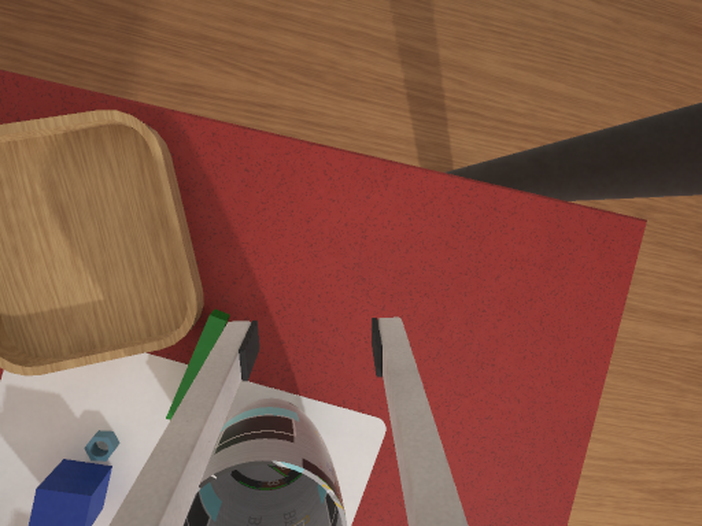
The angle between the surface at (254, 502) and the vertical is 13 deg.
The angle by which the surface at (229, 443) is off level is 88 deg.
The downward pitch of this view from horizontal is 80 deg.
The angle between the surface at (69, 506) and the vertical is 90 deg.
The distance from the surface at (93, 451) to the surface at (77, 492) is 2.6 cm.
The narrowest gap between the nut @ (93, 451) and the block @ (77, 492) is 0.7 cm.
